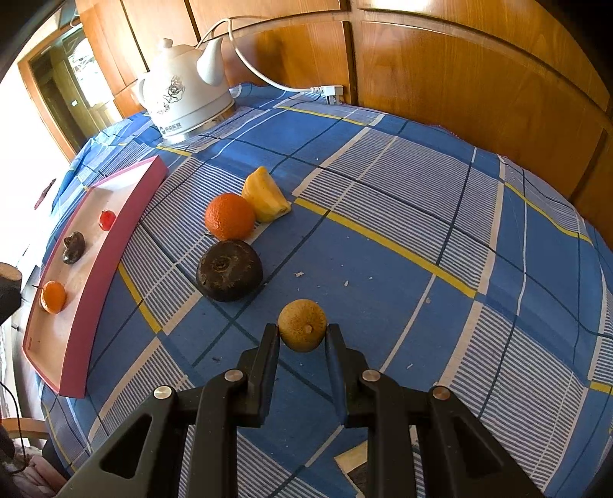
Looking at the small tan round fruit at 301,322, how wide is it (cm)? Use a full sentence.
A gripper closing on the small tan round fruit at 301,322 needs an opening of about 2.5 cm.
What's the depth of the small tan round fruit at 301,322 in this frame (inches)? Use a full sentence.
The camera is separated from the small tan round fruit at 301,322 by 4.4 in.
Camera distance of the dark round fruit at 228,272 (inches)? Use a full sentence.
Seen from the camera, the dark round fruit at 228,272 lies at a depth of 5.7 in.
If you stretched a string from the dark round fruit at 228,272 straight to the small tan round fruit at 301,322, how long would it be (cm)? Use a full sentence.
The direct distance between the dark round fruit at 228,272 and the small tan round fruit at 301,322 works out to 6.1 cm.
